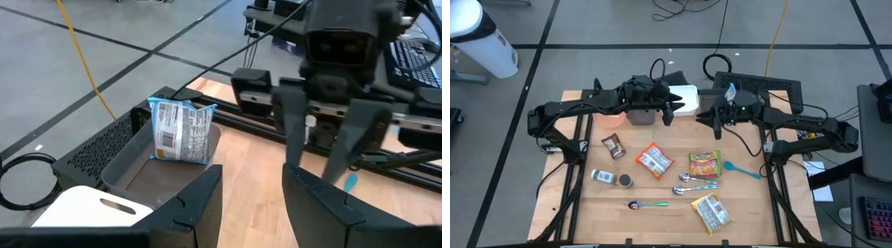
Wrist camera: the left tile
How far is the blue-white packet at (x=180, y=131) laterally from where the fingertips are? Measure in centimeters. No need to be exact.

9 cm to the left

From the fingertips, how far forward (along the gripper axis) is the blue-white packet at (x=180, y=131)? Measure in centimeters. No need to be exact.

33 cm

